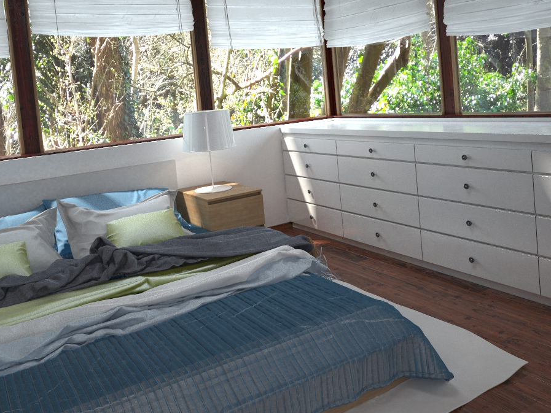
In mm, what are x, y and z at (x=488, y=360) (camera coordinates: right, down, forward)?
(881, 627, 2377)

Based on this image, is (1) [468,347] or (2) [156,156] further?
(2) [156,156]

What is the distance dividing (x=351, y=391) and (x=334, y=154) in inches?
89.1

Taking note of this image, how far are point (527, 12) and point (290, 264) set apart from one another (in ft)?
6.93

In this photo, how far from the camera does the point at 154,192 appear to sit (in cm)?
390

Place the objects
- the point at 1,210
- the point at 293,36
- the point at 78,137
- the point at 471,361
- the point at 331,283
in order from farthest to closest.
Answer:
the point at 293,36
the point at 78,137
the point at 1,210
the point at 331,283
the point at 471,361

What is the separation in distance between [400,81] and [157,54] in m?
1.97

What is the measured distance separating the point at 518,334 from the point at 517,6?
194 cm

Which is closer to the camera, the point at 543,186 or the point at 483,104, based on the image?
the point at 543,186

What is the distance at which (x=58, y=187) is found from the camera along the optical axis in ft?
12.1

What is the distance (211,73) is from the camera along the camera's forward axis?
4.32 metres

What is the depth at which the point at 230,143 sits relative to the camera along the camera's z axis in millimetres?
3834

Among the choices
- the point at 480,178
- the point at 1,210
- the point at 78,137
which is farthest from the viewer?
the point at 78,137

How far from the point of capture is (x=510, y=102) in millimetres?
3508

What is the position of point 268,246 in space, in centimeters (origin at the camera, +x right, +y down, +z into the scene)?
(-4, 20, 285)

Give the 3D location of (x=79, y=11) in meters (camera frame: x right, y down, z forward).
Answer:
(-1.42, -1.40, 3.69)

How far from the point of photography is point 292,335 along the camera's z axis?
6.91 ft

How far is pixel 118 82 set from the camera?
3959 mm

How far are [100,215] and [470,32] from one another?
271cm

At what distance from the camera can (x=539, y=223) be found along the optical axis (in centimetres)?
275

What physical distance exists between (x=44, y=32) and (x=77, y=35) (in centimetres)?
23

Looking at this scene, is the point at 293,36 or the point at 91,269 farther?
the point at 293,36

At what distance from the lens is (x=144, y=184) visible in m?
4.01
